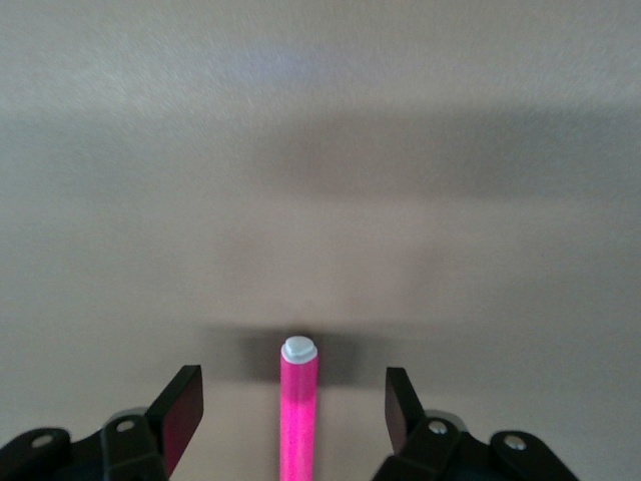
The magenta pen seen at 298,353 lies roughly 0.6 in from the fingertips.
